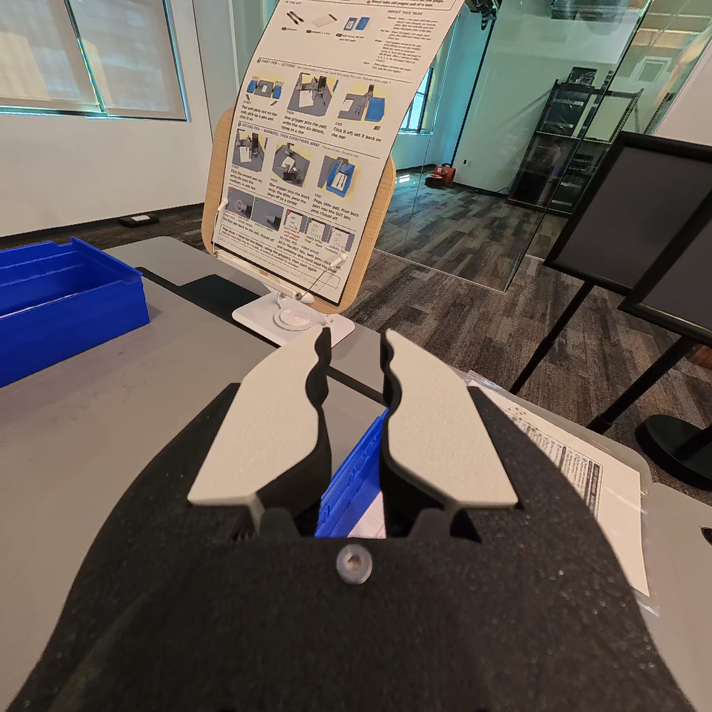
the spot at pixel (x=527, y=427) distance from viewpoint	50.7 cm.
straight-line distance the spot at pixel (x=217, y=204) to the spot at pixel (x=354, y=348)	35.4 cm.
the spot at pixel (x=47, y=227) range from camera	226.8 cm.
Distance (the spot at pixel (x=527, y=427), the spot at pixel (x=591, y=294))	310.6 cm.
